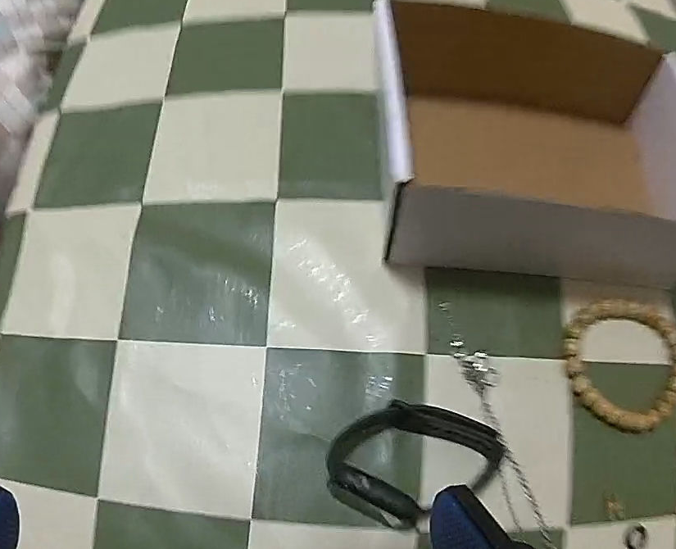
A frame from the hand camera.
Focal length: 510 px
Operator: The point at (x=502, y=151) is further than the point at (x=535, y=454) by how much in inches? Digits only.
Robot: 2.5
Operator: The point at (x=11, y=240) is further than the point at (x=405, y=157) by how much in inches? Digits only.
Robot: 2.7
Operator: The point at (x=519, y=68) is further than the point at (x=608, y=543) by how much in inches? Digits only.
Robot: 2.9
